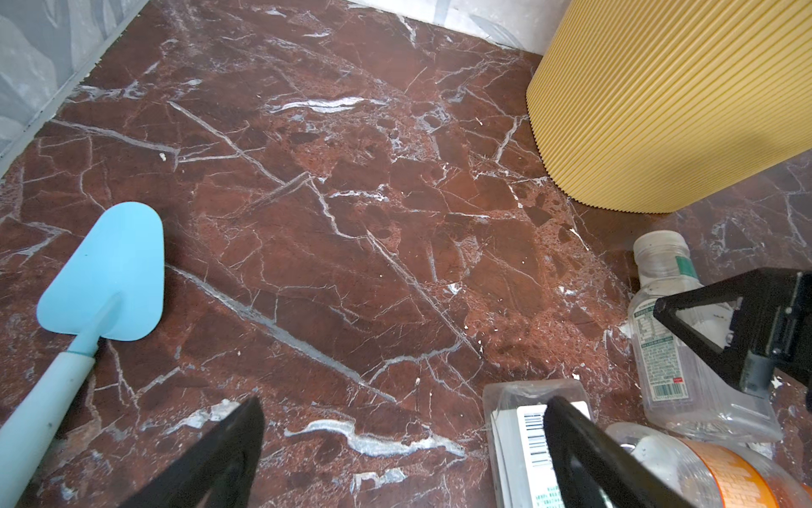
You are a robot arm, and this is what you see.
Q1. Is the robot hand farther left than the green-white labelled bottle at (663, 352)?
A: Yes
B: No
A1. A

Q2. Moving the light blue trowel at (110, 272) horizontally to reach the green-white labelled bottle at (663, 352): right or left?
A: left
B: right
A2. B

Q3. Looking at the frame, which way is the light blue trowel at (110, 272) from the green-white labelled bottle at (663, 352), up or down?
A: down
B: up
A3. B

